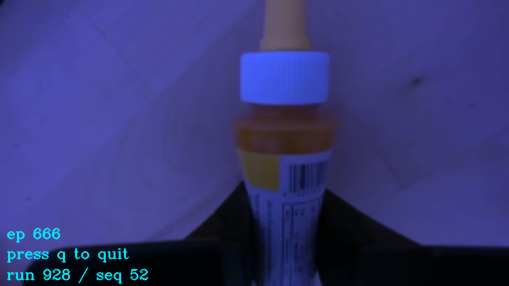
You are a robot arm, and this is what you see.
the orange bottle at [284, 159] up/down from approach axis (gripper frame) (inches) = up 1.2
